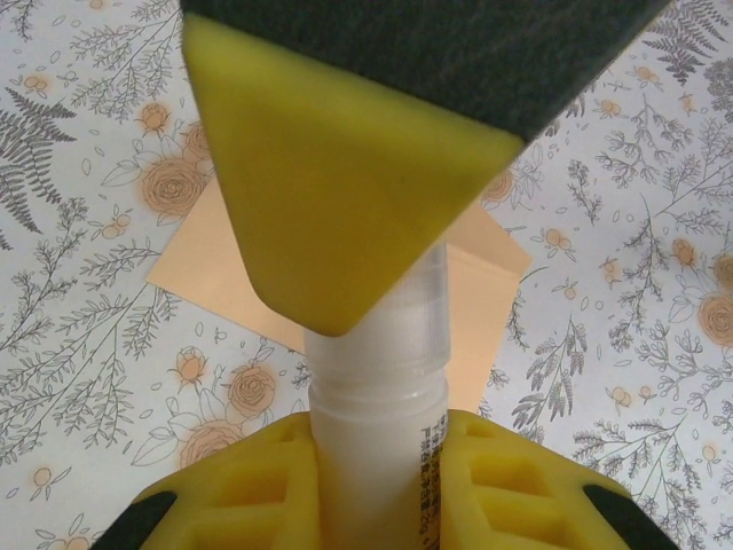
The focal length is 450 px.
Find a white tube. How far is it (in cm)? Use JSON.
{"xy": [378, 390], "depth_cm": 7.0}
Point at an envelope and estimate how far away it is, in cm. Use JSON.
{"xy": [487, 264], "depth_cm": 30.8}
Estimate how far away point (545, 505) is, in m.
0.06
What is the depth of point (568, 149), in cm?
35.1
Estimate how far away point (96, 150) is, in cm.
29.4
